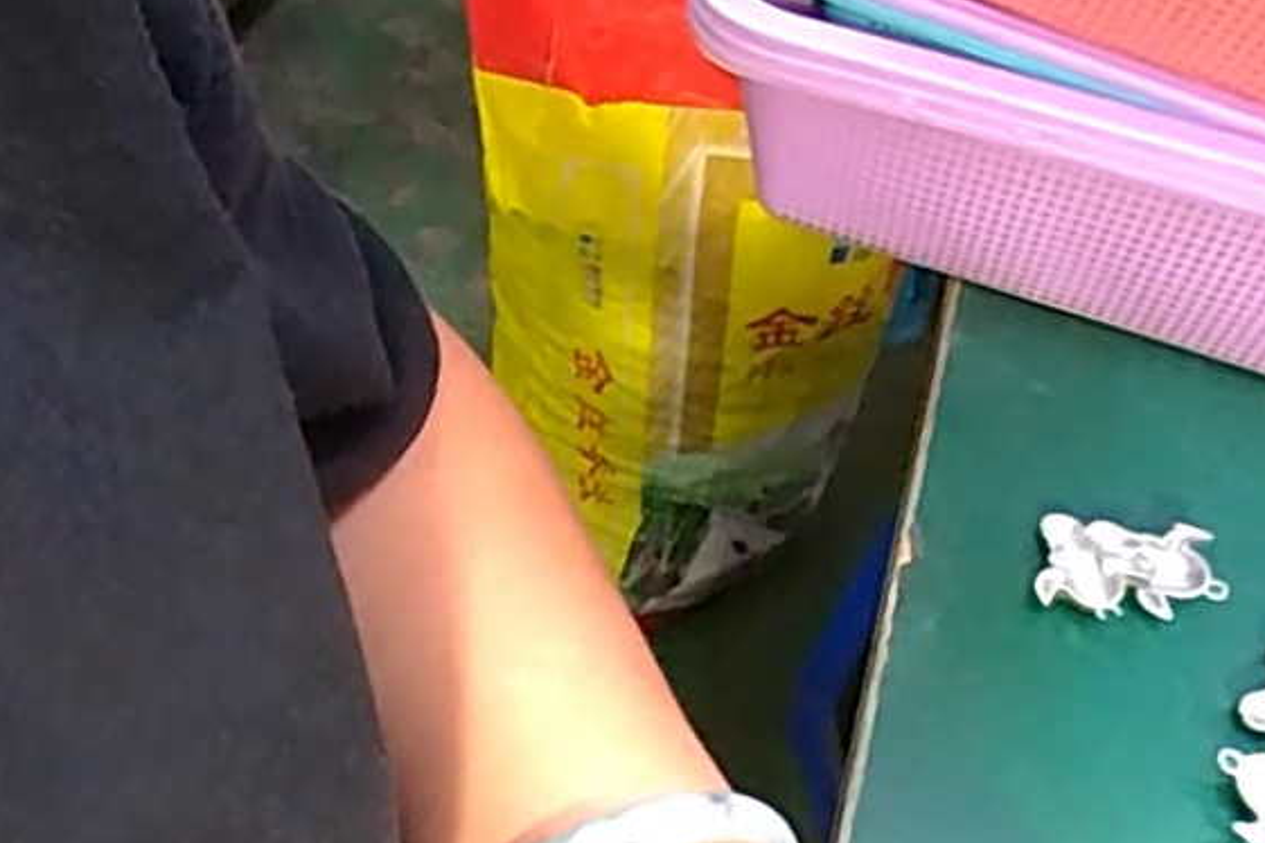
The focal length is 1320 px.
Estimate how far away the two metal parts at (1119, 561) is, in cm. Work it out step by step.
Edge pixels: (1034, 577), (1229, 594)
Real size ~ 5.2 cm
Size in the image = sqrt((1229 - 1034)**2 + (594 - 577)**2) = 196 px
Depth = focal length * real size / size in the image = 1320 * 5.2 / 196 = 35.0 cm
